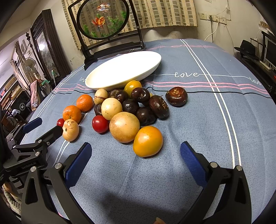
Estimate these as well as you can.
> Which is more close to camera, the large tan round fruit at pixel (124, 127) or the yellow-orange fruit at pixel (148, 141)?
Of the large tan round fruit at pixel (124, 127) and the yellow-orange fruit at pixel (148, 141), nearest the camera position is the yellow-orange fruit.
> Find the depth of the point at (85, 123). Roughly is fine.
The point at (85, 123) is at a depth of 215 mm.
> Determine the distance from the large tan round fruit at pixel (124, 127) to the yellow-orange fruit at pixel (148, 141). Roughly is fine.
Measured in 3D, the distance from the large tan round fruit at pixel (124, 127) to the yellow-orange fruit at pixel (148, 141) is 40 mm.
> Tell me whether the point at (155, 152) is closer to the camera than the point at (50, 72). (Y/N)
Y.
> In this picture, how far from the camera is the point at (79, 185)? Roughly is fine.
The range from the camera to the point at (79, 185) is 116 mm.
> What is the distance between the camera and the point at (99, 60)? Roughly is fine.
Relative to the camera, the point at (99, 60) sits at a depth of 558 mm.
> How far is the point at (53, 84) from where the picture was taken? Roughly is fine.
Along the camera's viewing axis, the point at (53, 84) is 1432 mm out.
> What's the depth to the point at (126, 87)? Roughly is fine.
Seen from the camera, the point at (126, 87) lies at a depth of 215 mm.
